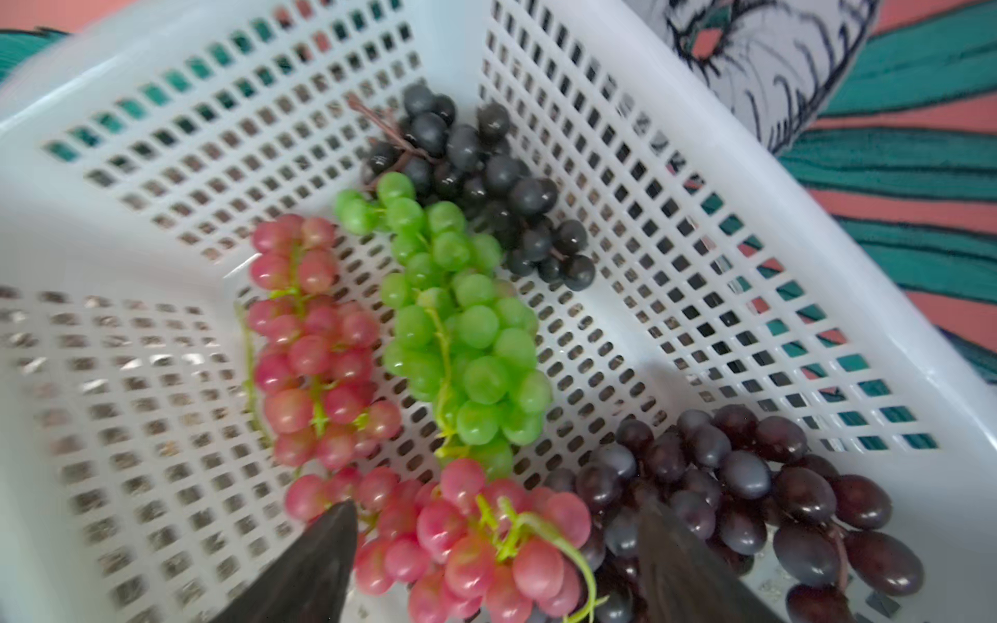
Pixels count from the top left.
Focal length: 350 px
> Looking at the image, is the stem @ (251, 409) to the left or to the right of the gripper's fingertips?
left
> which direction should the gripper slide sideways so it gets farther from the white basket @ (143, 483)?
right
